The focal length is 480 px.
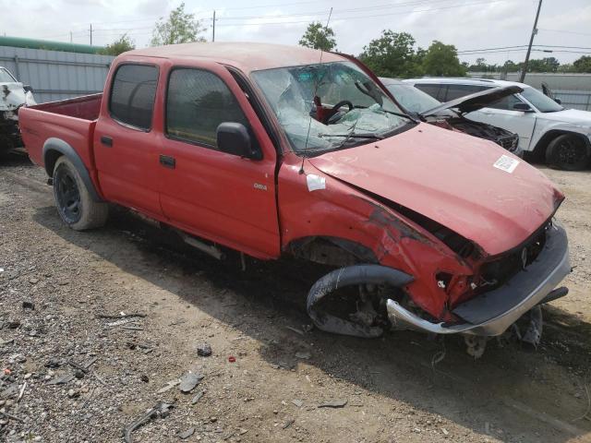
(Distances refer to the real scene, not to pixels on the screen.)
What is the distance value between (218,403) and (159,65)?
2830 mm

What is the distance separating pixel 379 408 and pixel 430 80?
959 centimetres

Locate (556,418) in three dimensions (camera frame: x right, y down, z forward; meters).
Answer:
(1.48, 1.12, 2.74)

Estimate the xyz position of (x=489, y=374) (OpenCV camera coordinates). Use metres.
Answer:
(1.25, 0.99, 3.12)

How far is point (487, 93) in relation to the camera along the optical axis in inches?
218

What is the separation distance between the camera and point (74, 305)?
388 centimetres

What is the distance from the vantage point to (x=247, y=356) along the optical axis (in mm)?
3277

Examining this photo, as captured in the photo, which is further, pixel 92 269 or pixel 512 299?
pixel 92 269

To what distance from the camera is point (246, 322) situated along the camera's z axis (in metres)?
3.68

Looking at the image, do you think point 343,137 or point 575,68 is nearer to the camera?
point 343,137

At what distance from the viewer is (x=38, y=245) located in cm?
502

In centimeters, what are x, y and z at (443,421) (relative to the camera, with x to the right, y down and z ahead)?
(83, 112, 272)

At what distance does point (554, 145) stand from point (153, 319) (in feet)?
29.7

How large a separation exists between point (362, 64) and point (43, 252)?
3659 mm

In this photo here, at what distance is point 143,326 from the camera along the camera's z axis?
3619 millimetres

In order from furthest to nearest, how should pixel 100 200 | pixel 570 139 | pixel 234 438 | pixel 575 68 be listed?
pixel 575 68
pixel 570 139
pixel 100 200
pixel 234 438

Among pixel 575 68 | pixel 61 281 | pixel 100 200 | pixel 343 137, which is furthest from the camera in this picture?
pixel 575 68

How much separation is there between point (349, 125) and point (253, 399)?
82.3 inches

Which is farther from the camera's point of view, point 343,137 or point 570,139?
point 570,139

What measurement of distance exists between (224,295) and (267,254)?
744mm

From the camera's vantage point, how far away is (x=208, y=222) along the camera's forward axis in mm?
3873

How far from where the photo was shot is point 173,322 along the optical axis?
367cm

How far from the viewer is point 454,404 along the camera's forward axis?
285 centimetres
